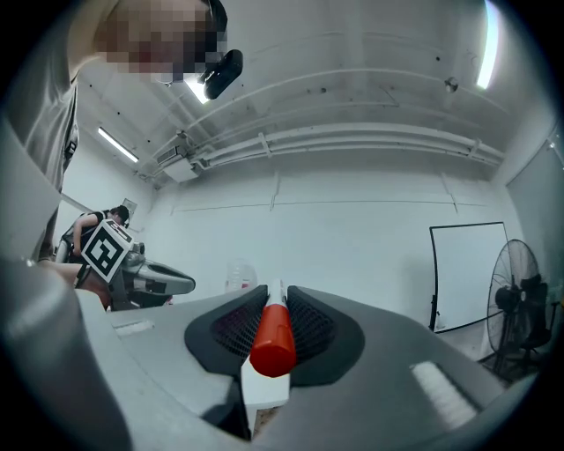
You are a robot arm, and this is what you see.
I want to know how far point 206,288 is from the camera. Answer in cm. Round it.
Point 206,288 sits about 158 centimeters away.
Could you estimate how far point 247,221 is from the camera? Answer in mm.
Around 1765 millimeters.
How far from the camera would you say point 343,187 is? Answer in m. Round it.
The camera is 1.50 meters from point 343,187.
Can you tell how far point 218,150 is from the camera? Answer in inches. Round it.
65 inches.
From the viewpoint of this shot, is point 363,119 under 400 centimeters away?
yes
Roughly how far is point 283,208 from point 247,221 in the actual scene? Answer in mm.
Around 525 millimeters.
